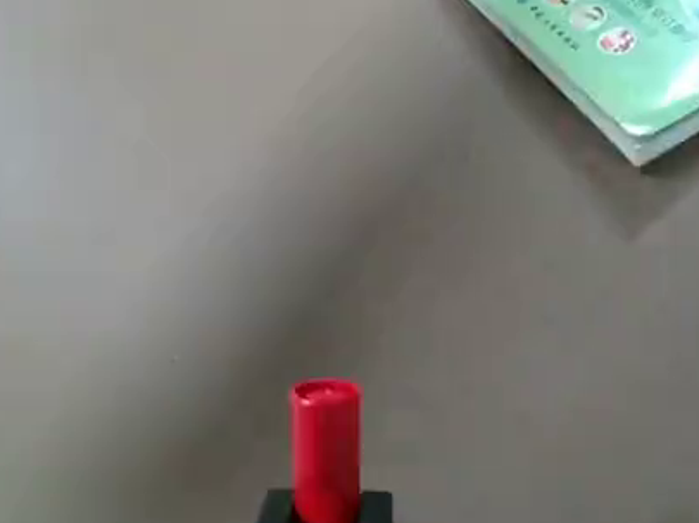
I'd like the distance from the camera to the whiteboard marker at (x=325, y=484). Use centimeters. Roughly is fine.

14 cm

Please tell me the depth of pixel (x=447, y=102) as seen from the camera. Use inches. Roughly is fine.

13 in

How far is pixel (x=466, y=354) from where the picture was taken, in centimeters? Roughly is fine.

29 cm

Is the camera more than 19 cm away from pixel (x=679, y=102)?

Yes

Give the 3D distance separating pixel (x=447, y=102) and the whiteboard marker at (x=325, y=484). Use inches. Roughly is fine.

10 in

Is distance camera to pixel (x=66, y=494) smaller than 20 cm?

No

